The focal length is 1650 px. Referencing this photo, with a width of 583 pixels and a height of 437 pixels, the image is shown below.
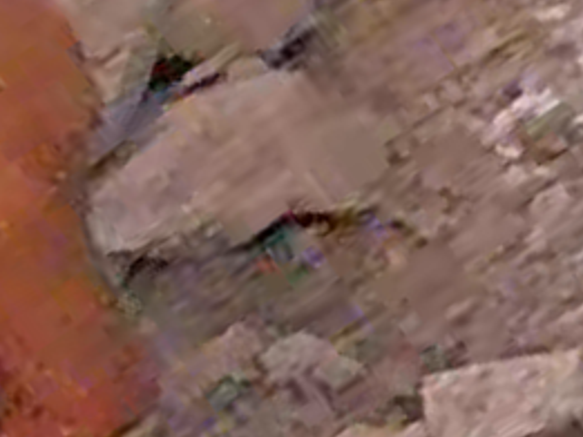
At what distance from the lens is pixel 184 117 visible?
68.3cm

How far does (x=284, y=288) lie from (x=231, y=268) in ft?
0.08

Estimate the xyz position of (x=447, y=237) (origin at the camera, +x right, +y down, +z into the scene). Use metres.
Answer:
(0.067, 0.008, 0.704)

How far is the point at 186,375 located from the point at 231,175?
8.4cm

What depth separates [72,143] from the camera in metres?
0.67

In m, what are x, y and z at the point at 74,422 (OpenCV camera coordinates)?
(-0.086, 0.081, 0.674)

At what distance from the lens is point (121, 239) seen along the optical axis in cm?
67.7

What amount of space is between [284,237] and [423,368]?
80 millimetres

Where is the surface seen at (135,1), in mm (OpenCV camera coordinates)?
(-64, -89, 679)

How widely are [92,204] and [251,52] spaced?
92 millimetres

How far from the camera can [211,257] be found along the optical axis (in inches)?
27.08

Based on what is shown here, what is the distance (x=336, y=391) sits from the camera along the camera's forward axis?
69.4cm

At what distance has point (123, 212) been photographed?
0.68 m

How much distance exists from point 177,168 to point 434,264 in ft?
0.38

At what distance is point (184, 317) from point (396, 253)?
0.09 meters

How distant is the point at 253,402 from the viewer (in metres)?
0.69

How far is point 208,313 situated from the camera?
689 mm

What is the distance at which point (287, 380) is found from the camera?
0.69 metres
